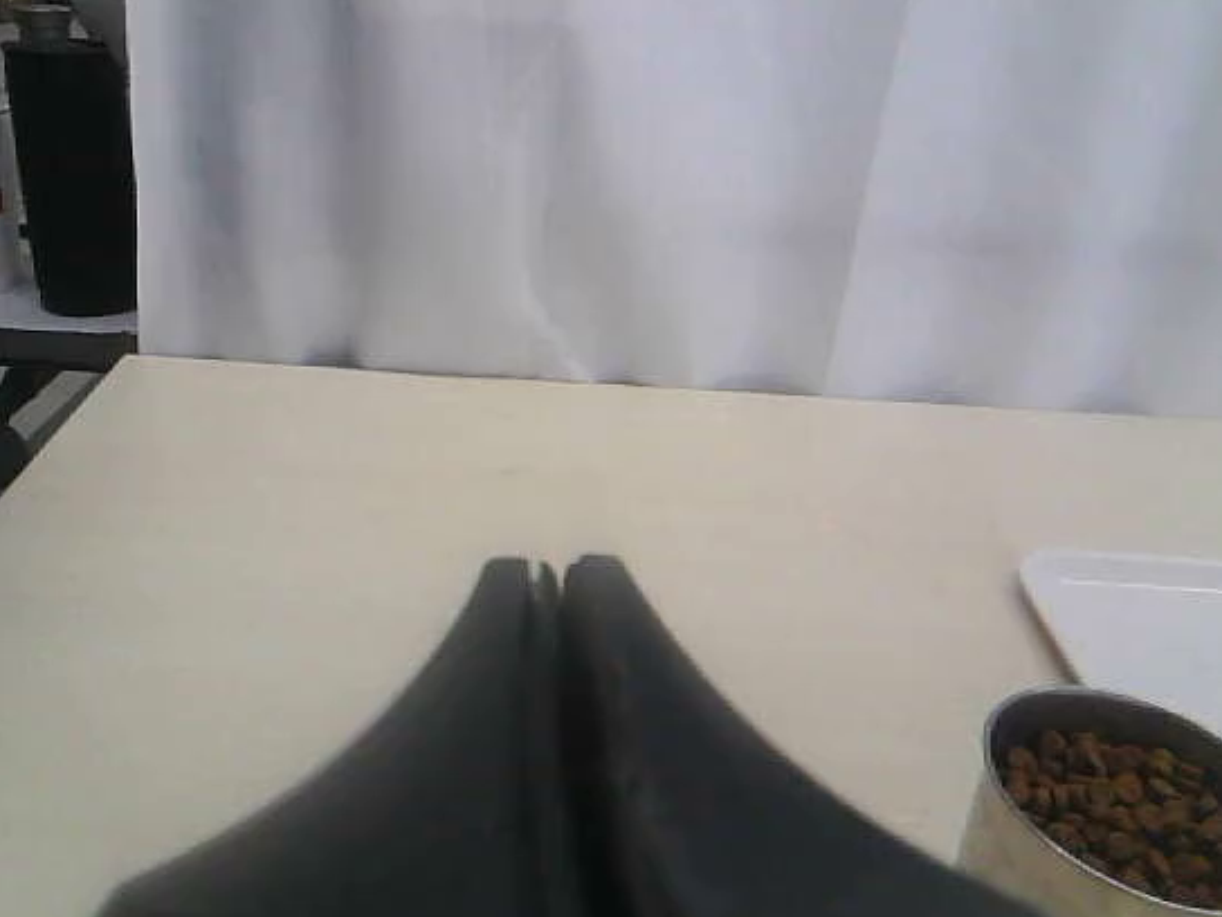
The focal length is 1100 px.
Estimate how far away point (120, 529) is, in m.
0.51
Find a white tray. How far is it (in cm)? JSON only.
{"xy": [1187, 634], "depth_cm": 48.9}
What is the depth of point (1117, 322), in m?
0.68
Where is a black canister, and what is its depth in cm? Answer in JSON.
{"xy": [64, 82], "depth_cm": 79.2}
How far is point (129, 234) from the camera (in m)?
0.85
